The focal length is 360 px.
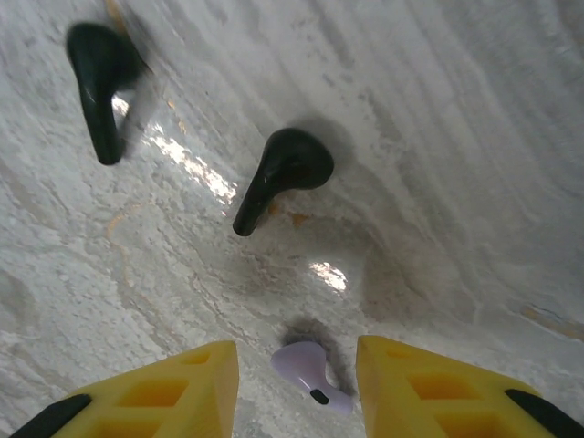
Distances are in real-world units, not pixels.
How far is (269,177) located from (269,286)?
38mm

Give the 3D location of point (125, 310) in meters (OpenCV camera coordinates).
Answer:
(-0.055, 0.030, 0.117)

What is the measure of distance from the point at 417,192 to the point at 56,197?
101 mm

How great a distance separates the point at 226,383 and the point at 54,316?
0.264 feet

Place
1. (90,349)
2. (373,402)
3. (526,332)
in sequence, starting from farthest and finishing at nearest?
(90,349) → (526,332) → (373,402)

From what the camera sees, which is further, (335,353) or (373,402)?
(335,353)

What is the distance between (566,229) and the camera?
0.279ft

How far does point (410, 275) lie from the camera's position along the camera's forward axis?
96mm

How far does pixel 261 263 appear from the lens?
0.10 m

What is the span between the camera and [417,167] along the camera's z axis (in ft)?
0.28

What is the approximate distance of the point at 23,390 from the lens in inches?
5.61

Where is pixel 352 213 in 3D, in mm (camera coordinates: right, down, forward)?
(15, -1, 92)

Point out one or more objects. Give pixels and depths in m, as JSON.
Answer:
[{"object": "lilac earbud", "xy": [313, 371], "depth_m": 0.103}]

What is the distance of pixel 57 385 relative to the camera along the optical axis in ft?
0.45

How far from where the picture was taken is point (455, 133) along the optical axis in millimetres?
80

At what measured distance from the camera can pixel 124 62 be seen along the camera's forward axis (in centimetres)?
8.0

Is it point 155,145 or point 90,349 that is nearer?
point 155,145
